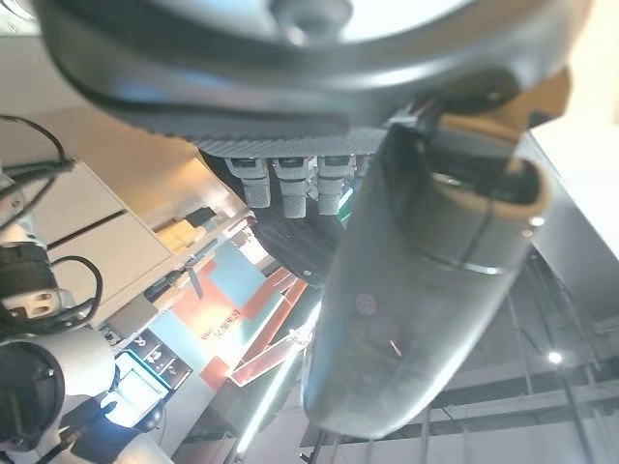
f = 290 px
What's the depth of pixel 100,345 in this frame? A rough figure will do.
~13in

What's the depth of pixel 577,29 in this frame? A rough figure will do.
~2in

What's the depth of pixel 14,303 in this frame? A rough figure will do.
~12in

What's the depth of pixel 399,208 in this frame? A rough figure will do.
~2in

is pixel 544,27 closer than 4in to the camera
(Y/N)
Y

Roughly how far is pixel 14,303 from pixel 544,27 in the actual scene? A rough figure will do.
~18in

